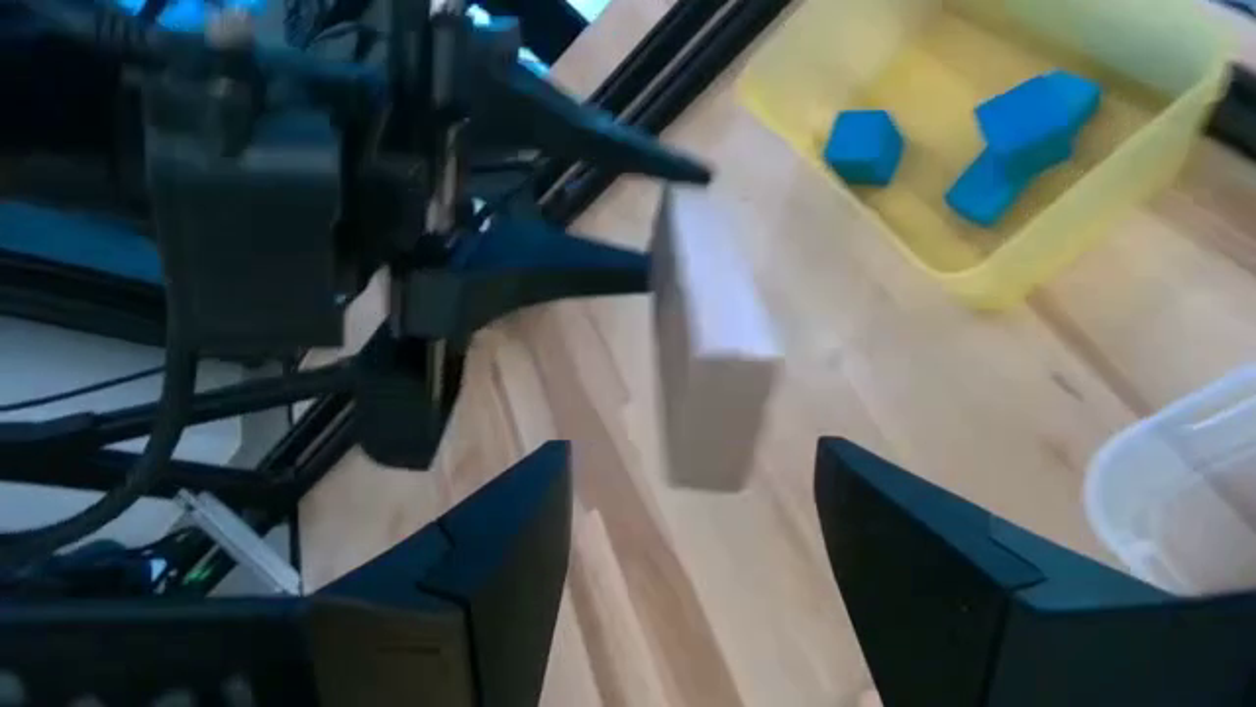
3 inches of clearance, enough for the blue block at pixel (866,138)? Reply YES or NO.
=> YES
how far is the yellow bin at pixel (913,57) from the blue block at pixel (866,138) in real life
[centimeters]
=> 8.3
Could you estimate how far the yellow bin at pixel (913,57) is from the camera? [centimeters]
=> 37.5
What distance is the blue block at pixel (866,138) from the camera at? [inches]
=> 13.3
